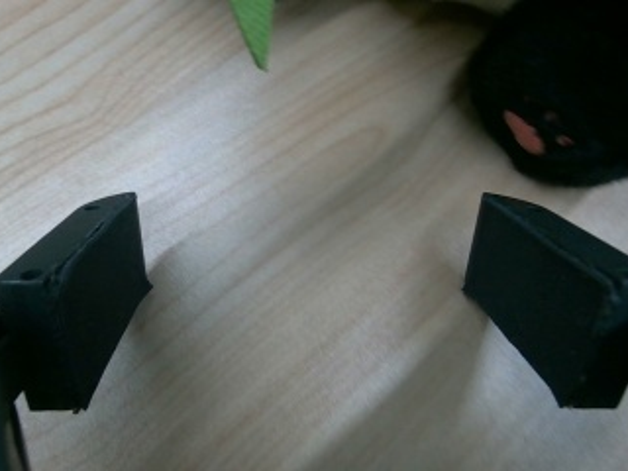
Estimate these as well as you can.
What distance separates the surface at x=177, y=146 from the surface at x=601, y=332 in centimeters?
Just about 10.2 cm.
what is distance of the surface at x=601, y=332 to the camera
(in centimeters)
That's 6.8 cm.
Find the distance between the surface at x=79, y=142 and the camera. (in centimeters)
It's roughly 11.3 cm from the lens.
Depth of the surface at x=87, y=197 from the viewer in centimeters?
Roughly 10.7 cm from the viewpoint.
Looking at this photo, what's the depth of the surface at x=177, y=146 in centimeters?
The depth is 11.5 cm.
